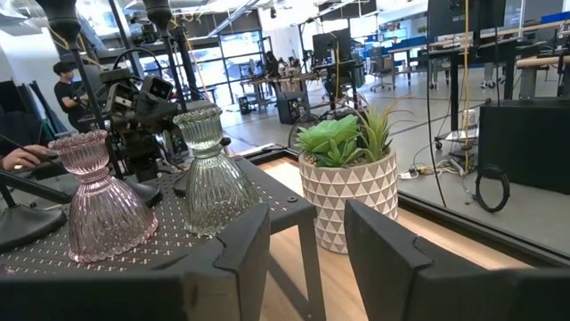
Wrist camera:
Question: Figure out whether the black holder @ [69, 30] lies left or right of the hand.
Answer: left

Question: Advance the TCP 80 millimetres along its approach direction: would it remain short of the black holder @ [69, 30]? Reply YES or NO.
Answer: YES.

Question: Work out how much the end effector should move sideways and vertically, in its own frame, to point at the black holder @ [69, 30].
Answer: Left: 205 millimetres, then up: 76 millimetres.

